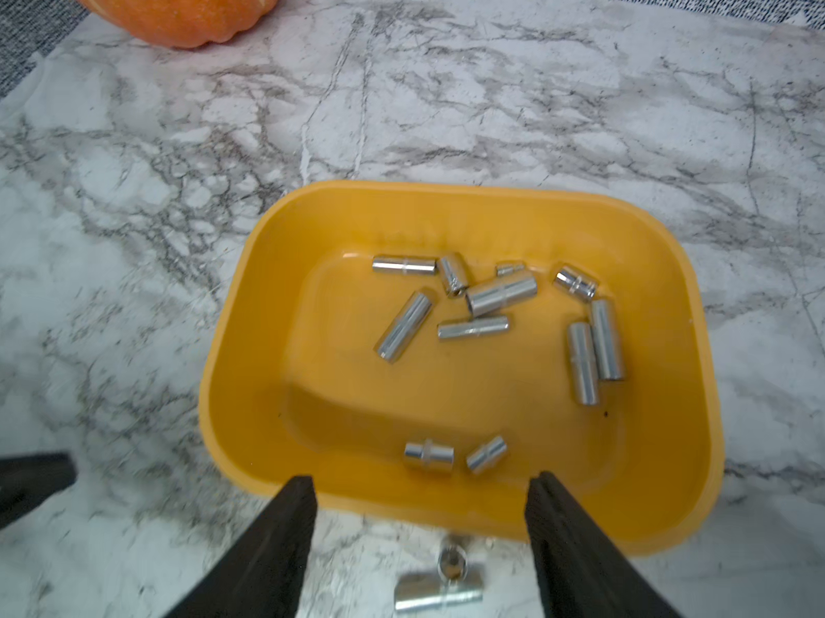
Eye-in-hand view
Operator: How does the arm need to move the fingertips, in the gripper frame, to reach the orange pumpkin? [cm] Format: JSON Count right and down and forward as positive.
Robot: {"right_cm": -24.2, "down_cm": -16.1, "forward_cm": 32.9}
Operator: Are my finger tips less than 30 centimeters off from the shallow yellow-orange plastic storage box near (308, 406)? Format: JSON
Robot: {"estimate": true}
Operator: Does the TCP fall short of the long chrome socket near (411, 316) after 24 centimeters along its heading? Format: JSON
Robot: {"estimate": false}
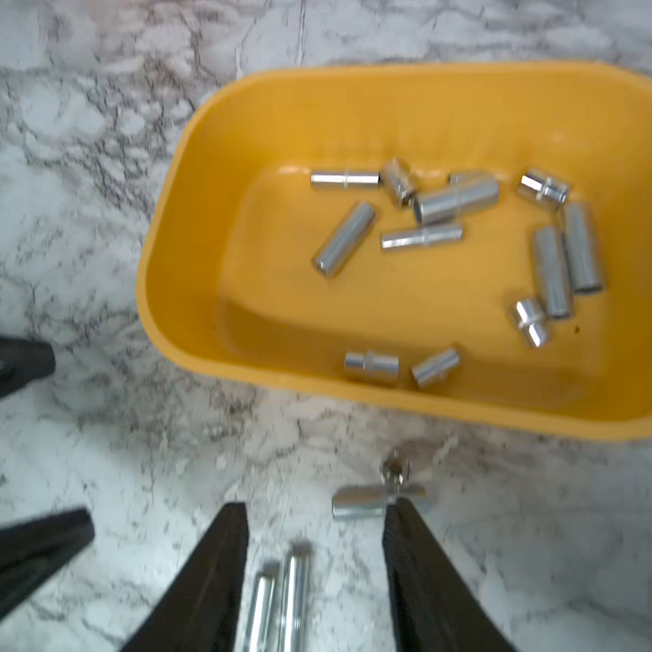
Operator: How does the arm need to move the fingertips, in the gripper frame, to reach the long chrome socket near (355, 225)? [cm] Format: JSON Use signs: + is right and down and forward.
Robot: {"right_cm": 2.3, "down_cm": -3.4, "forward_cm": 16.8}
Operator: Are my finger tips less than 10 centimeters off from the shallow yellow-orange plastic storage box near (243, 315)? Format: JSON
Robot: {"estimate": false}
